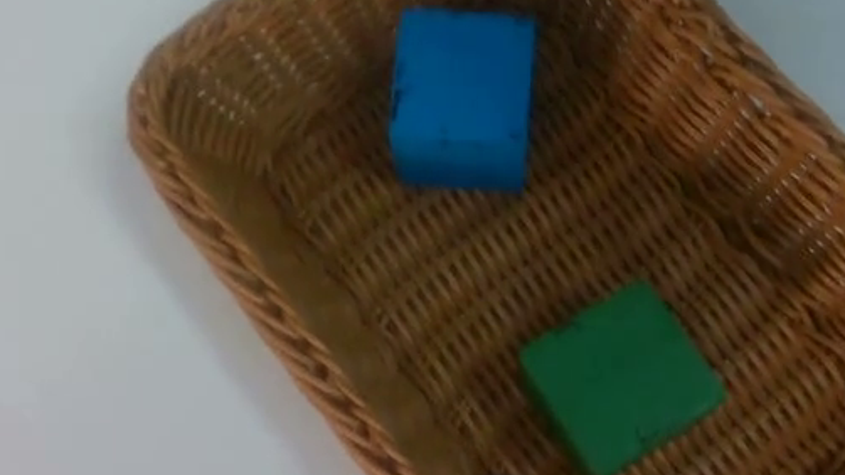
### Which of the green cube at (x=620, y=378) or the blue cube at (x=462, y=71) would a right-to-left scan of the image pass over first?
the green cube

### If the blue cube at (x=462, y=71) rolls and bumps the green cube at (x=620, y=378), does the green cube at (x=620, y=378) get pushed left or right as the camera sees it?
right

